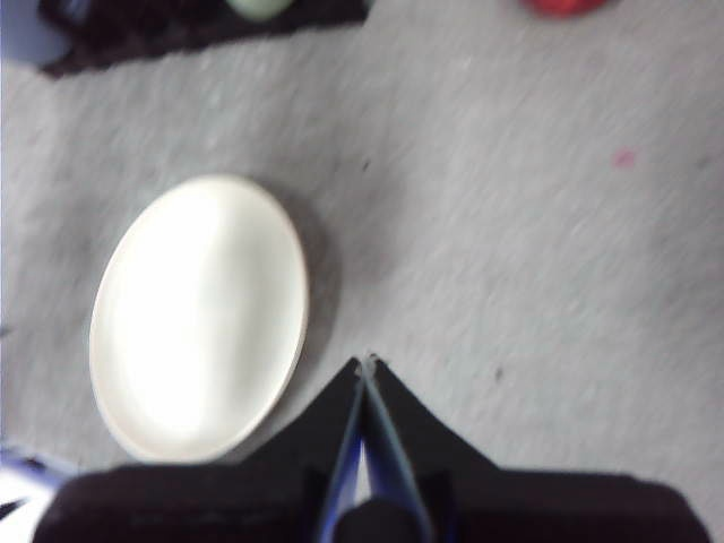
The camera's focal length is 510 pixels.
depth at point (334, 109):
0.378 m
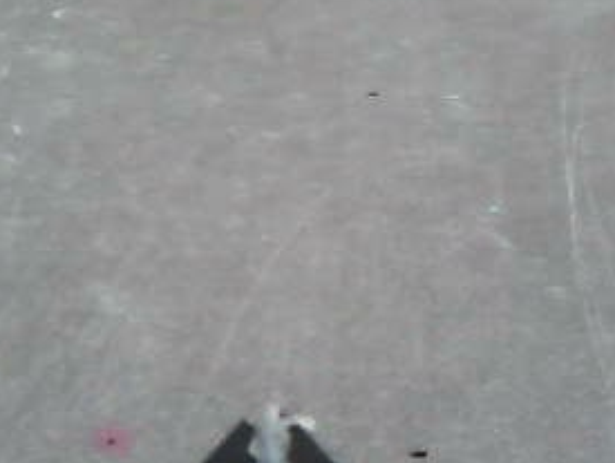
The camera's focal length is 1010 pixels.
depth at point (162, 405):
0.302 m
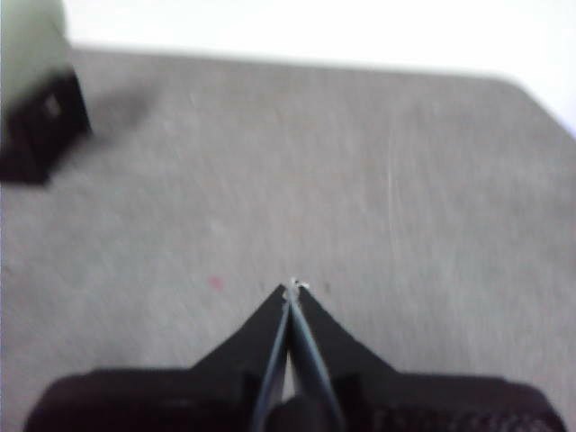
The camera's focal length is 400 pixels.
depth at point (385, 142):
0.514 m
